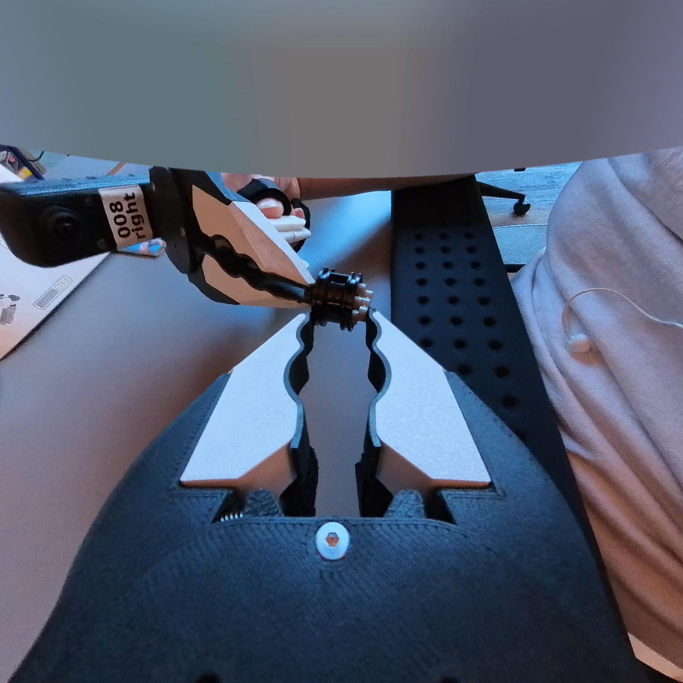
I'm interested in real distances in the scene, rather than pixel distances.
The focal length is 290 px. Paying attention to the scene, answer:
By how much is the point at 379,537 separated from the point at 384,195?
399 mm

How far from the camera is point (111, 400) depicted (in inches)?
9.45

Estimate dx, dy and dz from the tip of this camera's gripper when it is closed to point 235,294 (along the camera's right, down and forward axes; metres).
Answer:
(-0.069, -0.017, 0.036)

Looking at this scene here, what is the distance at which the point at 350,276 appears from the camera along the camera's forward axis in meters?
0.14

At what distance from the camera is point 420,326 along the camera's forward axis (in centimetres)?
22.2

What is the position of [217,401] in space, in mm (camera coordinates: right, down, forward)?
(-36, 18, 84)

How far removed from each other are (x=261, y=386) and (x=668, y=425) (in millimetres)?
187

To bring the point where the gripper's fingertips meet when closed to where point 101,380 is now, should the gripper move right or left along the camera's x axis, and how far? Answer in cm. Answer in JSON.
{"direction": "left", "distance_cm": 21.2}

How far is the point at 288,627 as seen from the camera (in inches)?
1.62

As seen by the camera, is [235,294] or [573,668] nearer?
[573,668]

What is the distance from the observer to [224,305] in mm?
290

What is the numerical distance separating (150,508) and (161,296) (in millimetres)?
307

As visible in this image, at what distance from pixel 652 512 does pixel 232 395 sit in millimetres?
214

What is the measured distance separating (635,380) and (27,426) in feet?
1.38

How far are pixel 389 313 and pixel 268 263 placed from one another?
137 mm

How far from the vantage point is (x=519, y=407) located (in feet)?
0.58

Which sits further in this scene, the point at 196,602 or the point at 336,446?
the point at 336,446

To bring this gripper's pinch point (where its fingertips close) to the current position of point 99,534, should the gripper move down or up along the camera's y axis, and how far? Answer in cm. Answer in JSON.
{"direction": "down", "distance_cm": 5.1}

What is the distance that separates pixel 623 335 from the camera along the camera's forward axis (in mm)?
157

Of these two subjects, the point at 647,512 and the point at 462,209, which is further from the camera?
the point at 462,209

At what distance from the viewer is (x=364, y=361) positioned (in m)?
0.23

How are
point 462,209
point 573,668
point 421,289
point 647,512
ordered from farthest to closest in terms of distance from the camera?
1. point 462,209
2. point 421,289
3. point 647,512
4. point 573,668

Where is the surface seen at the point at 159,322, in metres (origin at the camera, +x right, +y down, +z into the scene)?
(-0.183, -0.019, 0.287)

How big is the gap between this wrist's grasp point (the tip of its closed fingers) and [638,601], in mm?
236

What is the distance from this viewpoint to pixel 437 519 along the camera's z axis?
6.3cm

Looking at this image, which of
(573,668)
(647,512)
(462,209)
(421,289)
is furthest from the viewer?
(462,209)

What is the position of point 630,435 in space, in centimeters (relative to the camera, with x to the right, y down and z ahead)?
(15.2, 4.9, 15.0)
